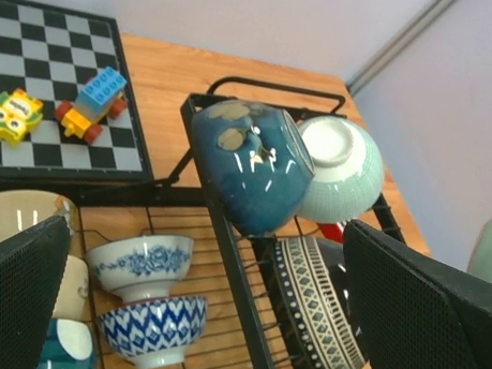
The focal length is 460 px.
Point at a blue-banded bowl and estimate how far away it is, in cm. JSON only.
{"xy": [151, 328], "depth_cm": 42.7}
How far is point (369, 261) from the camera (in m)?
0.122
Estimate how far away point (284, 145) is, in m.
0.349
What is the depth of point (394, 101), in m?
1.035
